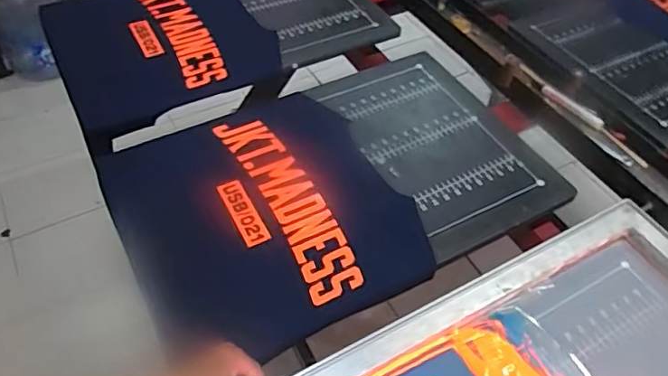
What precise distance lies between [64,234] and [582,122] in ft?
4.854

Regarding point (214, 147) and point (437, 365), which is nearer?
point (437, 365)

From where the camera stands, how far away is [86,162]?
180.0 cm

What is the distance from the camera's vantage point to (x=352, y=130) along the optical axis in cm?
87.4

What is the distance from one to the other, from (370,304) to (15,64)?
1860 mm

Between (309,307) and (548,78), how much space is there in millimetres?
592

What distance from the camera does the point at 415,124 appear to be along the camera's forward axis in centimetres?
86.9

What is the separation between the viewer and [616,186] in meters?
0.793

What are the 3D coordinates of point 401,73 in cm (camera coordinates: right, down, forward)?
(11.9, -20.0, 95.6)

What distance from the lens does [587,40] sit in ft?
3.363

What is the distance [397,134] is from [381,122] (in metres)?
0.038

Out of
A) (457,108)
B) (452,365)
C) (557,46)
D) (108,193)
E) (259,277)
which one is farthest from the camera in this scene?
(557,46)

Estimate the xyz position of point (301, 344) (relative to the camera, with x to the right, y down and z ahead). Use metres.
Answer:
(-0.038, 0.184, 0.654)

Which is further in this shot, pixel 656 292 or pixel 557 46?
pixel 557 46

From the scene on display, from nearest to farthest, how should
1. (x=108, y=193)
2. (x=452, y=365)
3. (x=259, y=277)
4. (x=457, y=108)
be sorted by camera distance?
(x=452, y=365) < (x=259, y=277) < (x=108, y=193) < (x=457, y=108)

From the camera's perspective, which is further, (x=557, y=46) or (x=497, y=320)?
(x=557, y=46)

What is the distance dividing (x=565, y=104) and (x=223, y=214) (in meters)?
0.582

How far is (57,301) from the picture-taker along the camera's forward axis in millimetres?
1629

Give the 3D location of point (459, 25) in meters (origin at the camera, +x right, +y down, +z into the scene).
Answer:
(0.243, -0.314, 1.049)

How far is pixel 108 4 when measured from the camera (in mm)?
1080

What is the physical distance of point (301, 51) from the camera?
0.999 m

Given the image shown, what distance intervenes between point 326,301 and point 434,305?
5.11 inches

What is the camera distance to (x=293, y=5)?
1.093 meters
